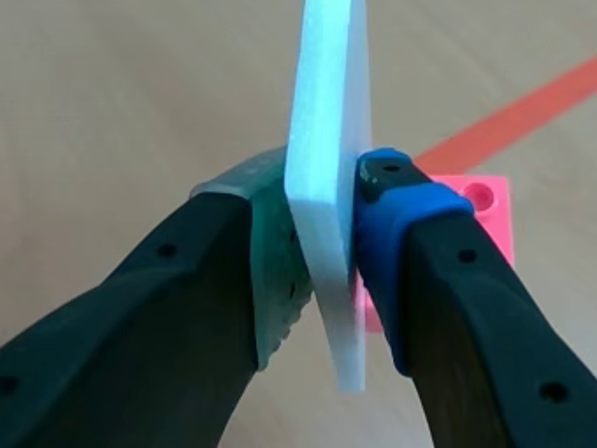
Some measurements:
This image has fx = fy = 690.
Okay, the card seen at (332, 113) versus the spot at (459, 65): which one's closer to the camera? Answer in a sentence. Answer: The card seen at (332, 113) is nearer the lens.
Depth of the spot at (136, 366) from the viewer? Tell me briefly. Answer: Roughly 0.084 m from the viewpoint.
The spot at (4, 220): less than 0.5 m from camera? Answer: Yes
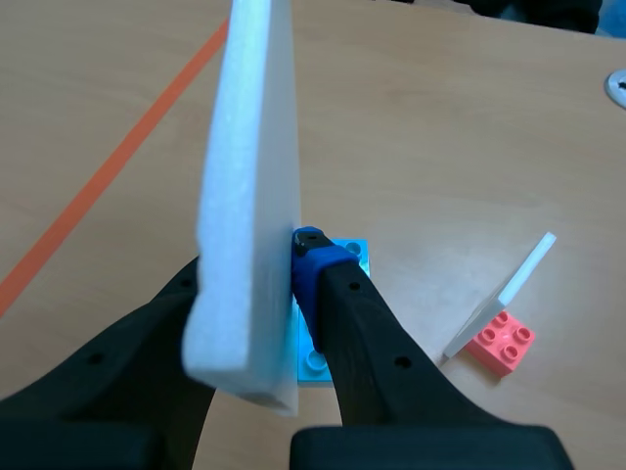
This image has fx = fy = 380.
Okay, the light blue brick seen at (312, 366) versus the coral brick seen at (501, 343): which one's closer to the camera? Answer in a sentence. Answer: The light blue brick is nearer the lens.
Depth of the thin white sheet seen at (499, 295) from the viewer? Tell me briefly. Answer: Roughly 0.181 m from the viewpoint.
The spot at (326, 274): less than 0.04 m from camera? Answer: No
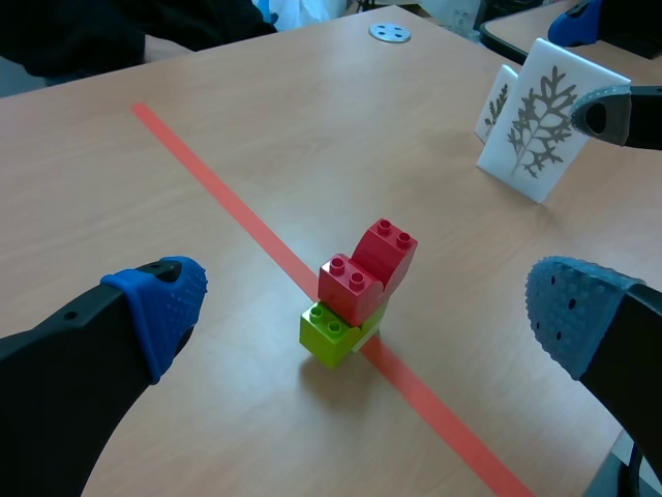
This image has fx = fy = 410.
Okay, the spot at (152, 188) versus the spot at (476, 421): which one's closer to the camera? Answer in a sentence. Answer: The spot at (476, 421) is nearer the lens.
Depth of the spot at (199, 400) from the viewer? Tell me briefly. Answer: Roughly 0.279 m from the viewpoint.
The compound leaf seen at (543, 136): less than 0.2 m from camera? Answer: No
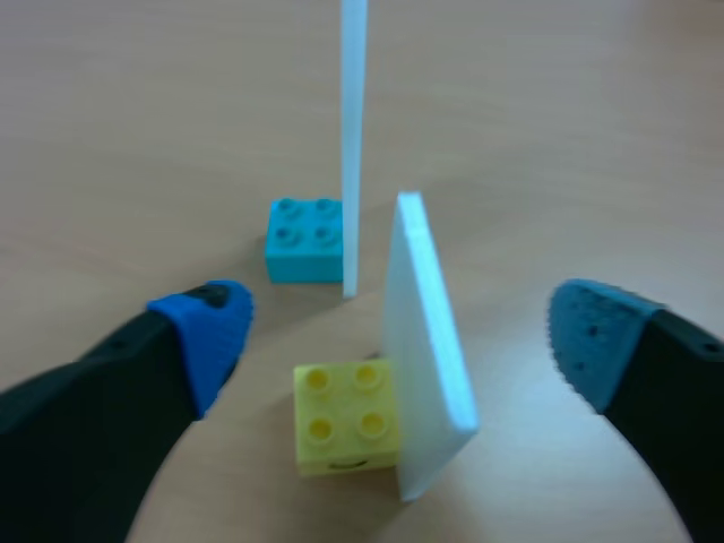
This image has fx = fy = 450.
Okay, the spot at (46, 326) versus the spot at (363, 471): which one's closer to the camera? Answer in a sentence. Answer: The spot at (363, 471) is nearer the lens.
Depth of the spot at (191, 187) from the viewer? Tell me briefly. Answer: Roughly 0.214 m from the viewpoint.
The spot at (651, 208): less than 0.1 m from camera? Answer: No
